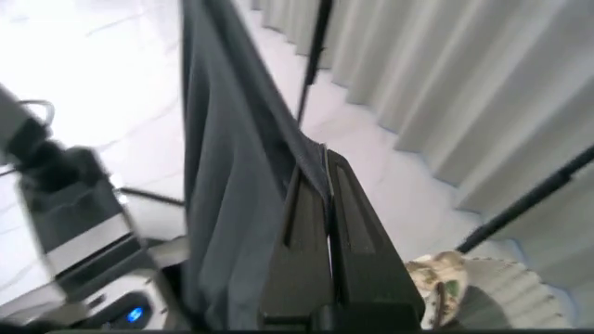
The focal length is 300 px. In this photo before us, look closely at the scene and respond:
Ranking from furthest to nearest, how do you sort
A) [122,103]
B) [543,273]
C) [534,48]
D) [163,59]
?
[163,59] > [122,103] > [543,273] > [534,48]

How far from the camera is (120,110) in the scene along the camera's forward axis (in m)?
1.478

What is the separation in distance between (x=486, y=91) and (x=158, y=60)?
1712 mm

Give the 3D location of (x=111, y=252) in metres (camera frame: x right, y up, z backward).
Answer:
(-0.329, -0.155, -0.536)

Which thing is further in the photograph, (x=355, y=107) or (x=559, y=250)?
(x=355, y=107)

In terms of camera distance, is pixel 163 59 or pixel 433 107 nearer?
pixel 433 107

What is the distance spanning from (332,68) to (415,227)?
109.3 centimetres

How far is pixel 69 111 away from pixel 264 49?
118.5cm

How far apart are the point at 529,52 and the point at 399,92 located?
0.579 meters

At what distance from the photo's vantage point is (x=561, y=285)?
46.77 inches

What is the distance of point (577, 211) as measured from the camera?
3.456 ft

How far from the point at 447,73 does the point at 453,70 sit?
23 mm

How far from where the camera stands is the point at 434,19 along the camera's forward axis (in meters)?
1.233

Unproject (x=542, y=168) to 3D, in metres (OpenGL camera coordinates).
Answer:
(0.913, -0.005, -1.086)

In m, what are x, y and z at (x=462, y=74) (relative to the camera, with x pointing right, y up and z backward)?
(0.700, 0.384, -1.235)

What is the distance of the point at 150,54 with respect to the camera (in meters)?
1.802

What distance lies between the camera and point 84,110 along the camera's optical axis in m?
1.441

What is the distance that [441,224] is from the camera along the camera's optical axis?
4.409ft

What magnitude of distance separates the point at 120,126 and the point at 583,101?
1.793m

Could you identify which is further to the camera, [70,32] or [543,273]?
[70,32]

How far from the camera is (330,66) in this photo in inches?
76.37

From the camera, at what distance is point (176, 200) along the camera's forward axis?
120.0 centimetres

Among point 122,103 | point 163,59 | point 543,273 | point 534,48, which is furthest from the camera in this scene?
point 163,59
